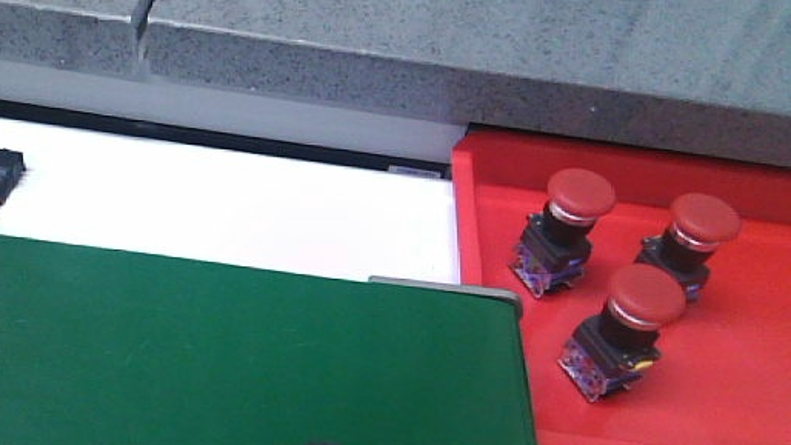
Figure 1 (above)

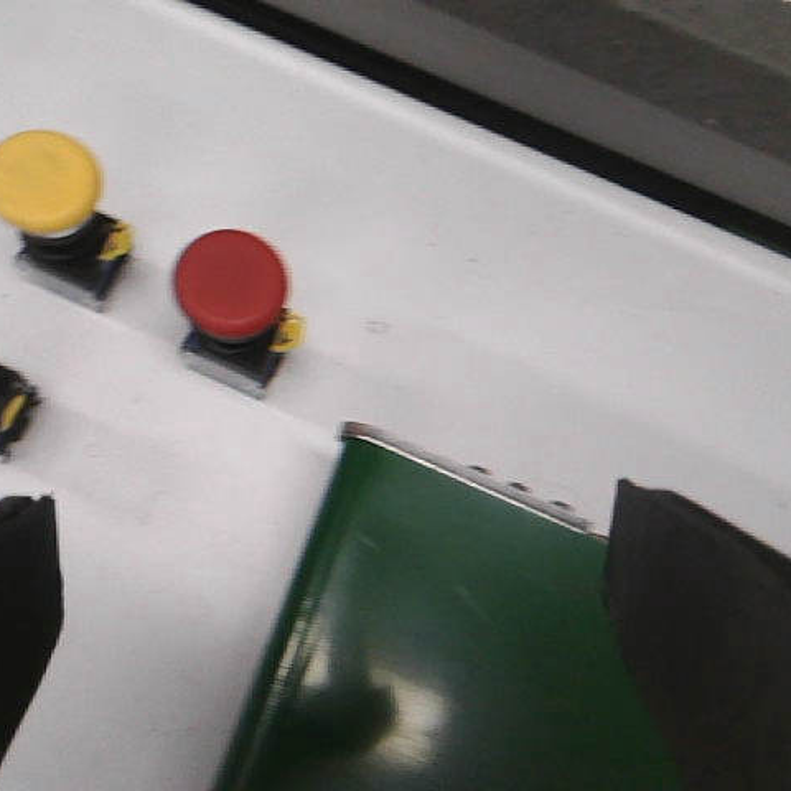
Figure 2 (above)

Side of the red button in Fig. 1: right.
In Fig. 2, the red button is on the left.
